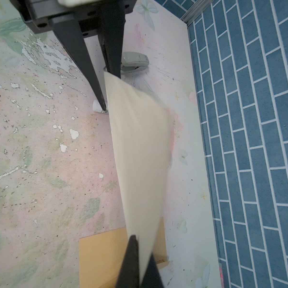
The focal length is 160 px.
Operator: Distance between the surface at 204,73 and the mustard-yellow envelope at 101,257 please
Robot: 0.684 m
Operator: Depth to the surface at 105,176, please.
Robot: 0.357 m
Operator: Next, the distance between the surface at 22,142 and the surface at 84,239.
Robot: 0.205 m
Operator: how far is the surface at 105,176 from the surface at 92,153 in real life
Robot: 0.055 m
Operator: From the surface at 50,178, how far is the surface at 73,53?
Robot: 0.232 m
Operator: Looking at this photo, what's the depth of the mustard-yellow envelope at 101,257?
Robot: 0.317 m
